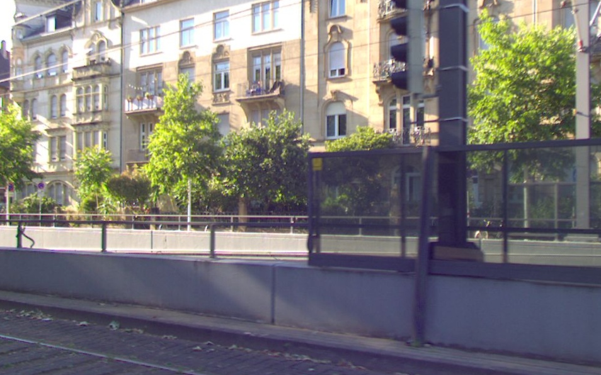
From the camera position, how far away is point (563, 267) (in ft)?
17.7

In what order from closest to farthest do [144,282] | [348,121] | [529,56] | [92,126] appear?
[144,282], [529,56], [348,121], [92,126]

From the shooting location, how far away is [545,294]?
5.47 metres

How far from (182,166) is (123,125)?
64.2ft

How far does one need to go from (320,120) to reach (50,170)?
2611cm

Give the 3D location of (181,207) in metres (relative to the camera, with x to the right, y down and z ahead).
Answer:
(-6.86, 1.13, 35.57)

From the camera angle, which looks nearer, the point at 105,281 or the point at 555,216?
the point at 555,216

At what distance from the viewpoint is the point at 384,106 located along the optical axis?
117ft

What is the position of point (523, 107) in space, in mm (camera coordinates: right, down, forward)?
(8259, -2896, 23797)

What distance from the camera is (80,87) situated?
1907 inches

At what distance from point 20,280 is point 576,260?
778 cm

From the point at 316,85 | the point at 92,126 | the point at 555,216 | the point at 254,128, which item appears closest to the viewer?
the point at 555,216

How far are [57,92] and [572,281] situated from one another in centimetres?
5201

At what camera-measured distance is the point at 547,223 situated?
5545 millimetres

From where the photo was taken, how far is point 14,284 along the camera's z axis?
9.47 meters

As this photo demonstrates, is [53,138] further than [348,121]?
Yes

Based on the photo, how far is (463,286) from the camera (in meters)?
5.83

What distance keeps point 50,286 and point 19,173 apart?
108ft

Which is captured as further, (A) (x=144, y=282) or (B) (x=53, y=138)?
(B) (x=53, y=138)

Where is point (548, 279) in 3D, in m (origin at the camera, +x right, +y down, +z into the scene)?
(2.10, 0.76, 5.45)

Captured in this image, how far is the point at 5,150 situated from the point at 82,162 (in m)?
4.52

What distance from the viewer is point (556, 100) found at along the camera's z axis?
21.5 meters

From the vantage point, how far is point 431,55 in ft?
18.7
